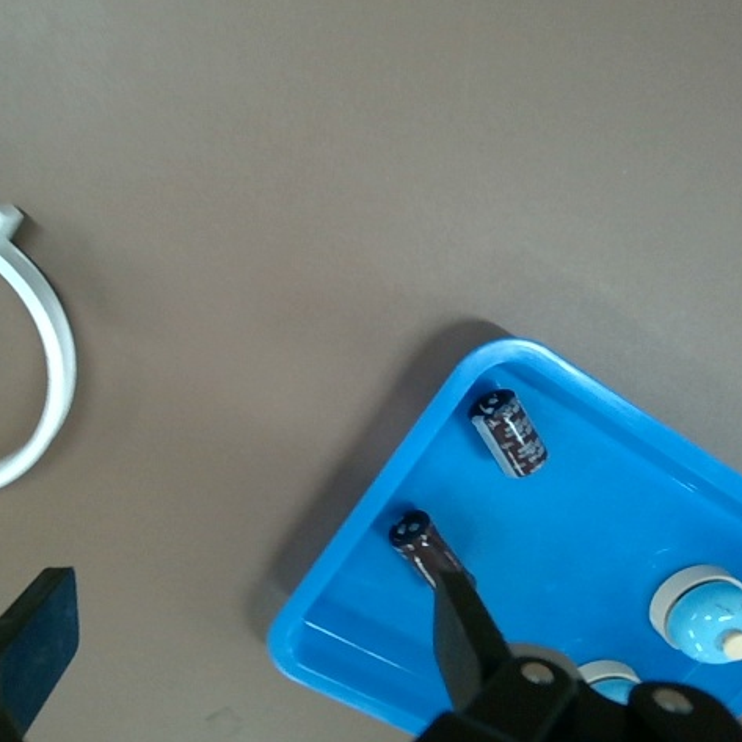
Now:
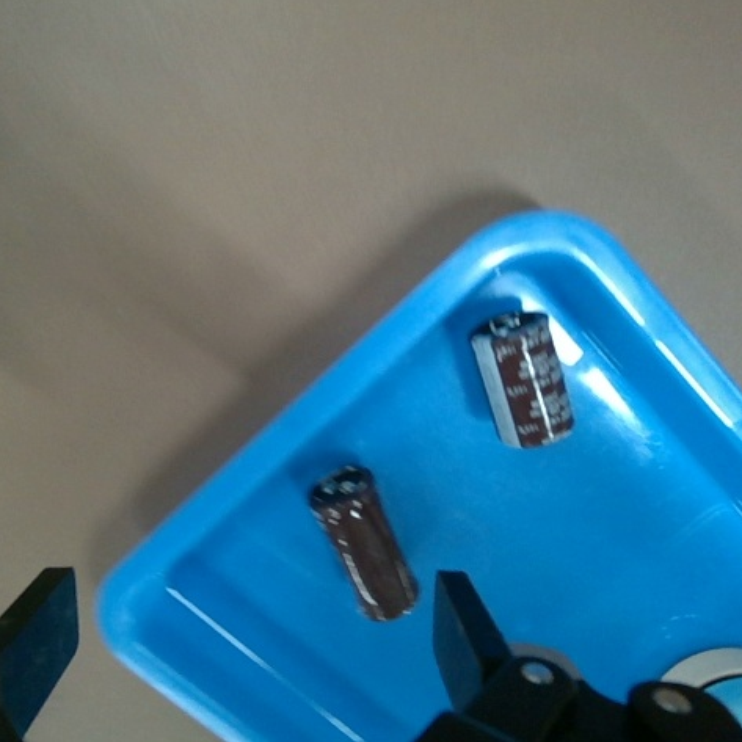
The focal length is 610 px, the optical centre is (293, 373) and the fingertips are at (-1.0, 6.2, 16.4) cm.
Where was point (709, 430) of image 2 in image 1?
[635, 439]
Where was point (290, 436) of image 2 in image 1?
[375, 508]
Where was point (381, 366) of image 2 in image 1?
[422, 448]
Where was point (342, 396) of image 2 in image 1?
[402, 472]
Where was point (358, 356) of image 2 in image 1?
[406, 447]
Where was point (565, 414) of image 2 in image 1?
[540, 451]
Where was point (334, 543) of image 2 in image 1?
[415, 566]
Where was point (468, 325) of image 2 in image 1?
[467, 408]
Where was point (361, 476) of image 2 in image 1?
[420, 517]
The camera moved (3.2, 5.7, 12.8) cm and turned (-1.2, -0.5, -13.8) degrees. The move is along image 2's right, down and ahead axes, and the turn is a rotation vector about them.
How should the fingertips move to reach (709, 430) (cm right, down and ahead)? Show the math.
In image 1: (635, 439)
Lens distortion: small
Corrected for the turn = (635, 439) rotated by (1.2, 0.5, 13.8) degrees = (617, 507)
Parallax in x = 617 - 709 = -92 px
Pixels from centre = 617 - 293 = 324 px
Depth = (focal length * move right - pixels from centre * move ahead) / parallax = (610 * 3.2 - 324 * 12.8) / (-92) = (1952 - 4147.2) / (-92) = -2195.2 / (-92) = 23.9 cm
Right of the camera ≈ 16.5 cm
Down from the camera ≈ 2.3 cm
Offset = (right, down, depth) - fingertips = (16.5, 2.3, 23.9) - (-1.0, 6.2, 16.4) = (17.5, -3.9, 7.5) cm
Between the fingers? no
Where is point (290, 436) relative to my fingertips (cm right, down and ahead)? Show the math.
In image 1: (375, 508)
Lens distortion: small
Corrected for the turn = (375, 508) rotated by (1.2, 0.5, 13.8) degrees = (347, 511)
Parallax in y = 511 - 436 = 75 px
Pixels from centre = 511 - 373 = 138 px
Depth = (focal length * move down - pixels from centre * move ahead) / parallax = (610 * 5.7 - 138 * 12.8) / 75 = (3477 - 1766.4) / 75 = 1710.6 / 75 = 22.8 cm
Right of the camera = (x - centre x) * depth / focal length = (290 - 293) * 22.8 / 610 = -0.1 cm
Down from the camera = (y - centre y) * depth / focal length = (436 - 373) * 22.8 / 610 = 2.4 cm
Offset = (right, down, depth) - fingertips = (-0.1, 2.4, 22.8) - (-1.0, 6.2, 16.4) = (0.9, -3.8, 6.4) cm
Between the fingers? no
